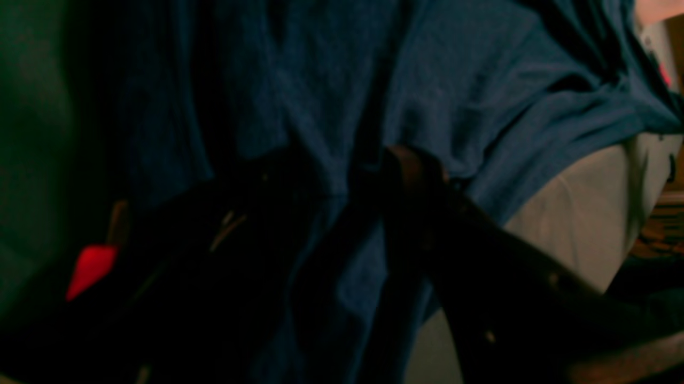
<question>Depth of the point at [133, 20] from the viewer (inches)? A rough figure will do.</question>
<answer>The point at [133, 20] sits about 3 in away.</answer>
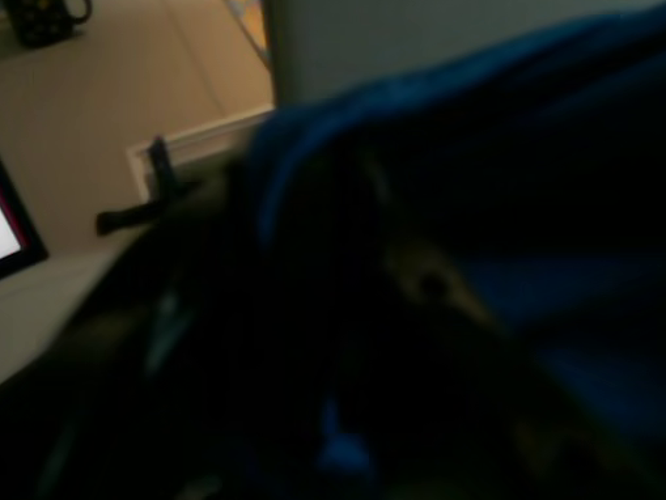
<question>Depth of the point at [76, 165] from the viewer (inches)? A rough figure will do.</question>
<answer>The point at [76, 165] sits about 31 in away.</answer>
